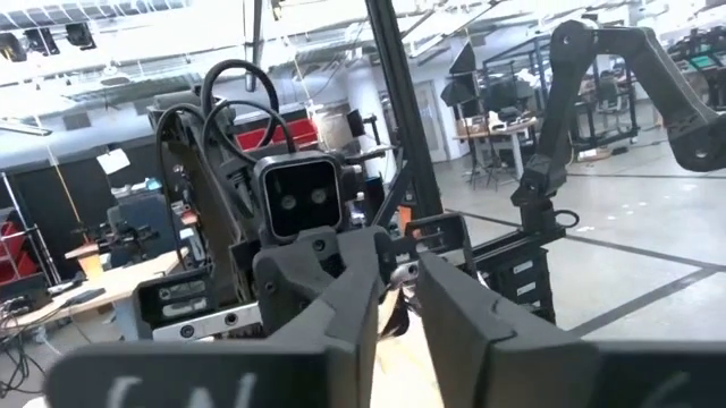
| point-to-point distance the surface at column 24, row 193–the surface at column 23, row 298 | 8.4 ft |
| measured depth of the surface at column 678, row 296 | 5.9 ft |
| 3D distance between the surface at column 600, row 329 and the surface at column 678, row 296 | 1.6 ft |
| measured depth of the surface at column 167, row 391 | 0.1 ft |
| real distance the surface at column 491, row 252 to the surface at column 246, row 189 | 1.8 ft |
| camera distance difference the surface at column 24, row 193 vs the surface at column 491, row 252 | 8.8 ft |
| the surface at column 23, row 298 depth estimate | 5.1 ft |
